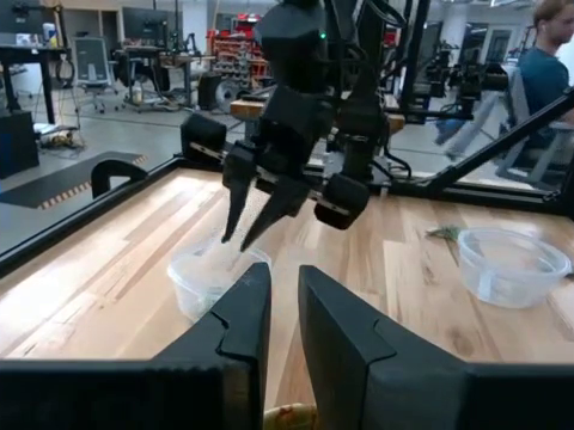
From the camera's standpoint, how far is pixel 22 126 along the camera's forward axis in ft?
10.400

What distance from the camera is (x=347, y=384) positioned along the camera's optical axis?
6.9 cm

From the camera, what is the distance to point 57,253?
45.8cm

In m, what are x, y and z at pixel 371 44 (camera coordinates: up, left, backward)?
(0.271, -0.132, -0.629)

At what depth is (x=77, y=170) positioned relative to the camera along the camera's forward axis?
3.369m

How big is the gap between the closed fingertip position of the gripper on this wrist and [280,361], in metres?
0.248

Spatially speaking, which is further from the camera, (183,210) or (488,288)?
(183,210)

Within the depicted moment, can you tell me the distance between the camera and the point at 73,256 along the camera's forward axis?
17.92 inches

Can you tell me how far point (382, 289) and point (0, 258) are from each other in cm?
43.5

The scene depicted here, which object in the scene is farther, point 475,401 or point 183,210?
point 183,210

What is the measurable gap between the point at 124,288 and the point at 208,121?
0.661 feet

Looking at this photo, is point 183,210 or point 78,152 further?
point 78,152

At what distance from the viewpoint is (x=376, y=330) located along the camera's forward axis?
70 mm

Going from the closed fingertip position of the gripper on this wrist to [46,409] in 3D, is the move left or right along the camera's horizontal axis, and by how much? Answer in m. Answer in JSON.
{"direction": "left", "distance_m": 0.023}

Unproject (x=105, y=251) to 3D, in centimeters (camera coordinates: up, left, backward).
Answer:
(-4.6, 23.1, -47.4)

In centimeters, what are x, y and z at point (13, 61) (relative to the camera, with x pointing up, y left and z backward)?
(137.4, 243.6, -323.2)

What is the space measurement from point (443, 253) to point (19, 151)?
12.201 ft

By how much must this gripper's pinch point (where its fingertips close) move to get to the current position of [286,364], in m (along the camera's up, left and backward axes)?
(-0.108, 0.001, -0.220)

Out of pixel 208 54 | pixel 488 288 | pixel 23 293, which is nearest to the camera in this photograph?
pixel 23 293

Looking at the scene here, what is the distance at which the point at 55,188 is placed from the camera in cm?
294.8

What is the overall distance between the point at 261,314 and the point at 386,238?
0.519 metres

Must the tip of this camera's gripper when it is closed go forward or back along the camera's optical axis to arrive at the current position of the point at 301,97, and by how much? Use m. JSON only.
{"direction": "forward", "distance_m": 0.217}

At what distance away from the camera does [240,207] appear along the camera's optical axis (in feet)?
1.172

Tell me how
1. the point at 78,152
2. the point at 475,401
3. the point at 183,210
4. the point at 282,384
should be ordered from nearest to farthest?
1. the point at 475,401
2. the point at 282,384
3. the point at 183,210
4. the point at 78,152

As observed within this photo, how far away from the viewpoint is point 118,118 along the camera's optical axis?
4819mm

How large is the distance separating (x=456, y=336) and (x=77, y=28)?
5.436 metres

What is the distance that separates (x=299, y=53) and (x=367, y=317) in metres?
0.318
